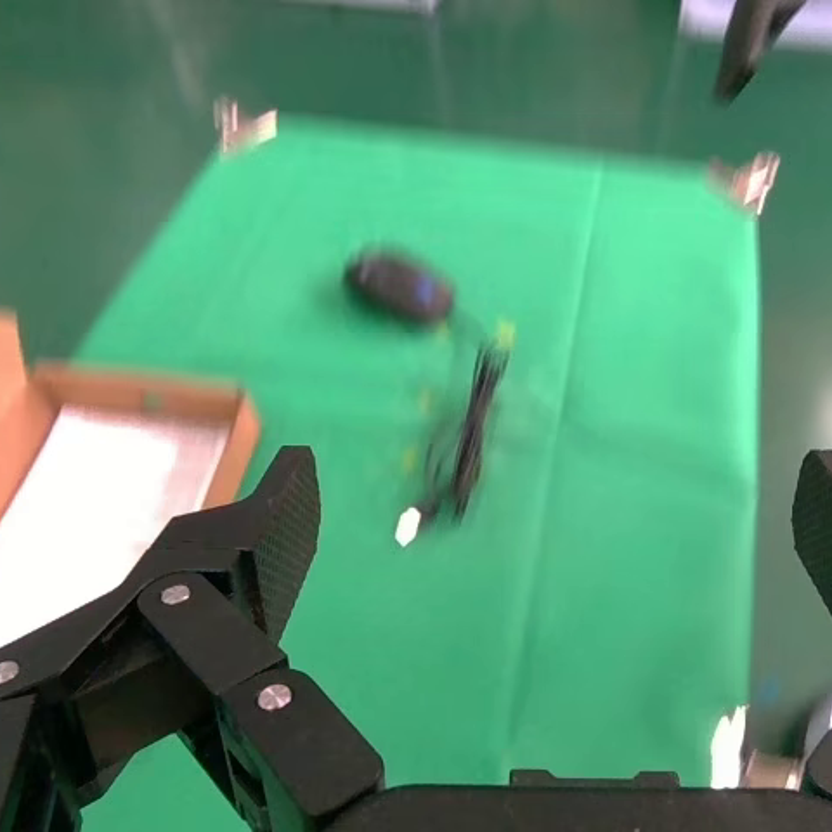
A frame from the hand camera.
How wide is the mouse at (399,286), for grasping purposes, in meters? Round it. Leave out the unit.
0.06

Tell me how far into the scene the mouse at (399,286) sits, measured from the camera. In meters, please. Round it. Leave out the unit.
0.66

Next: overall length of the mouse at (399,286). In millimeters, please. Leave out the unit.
102

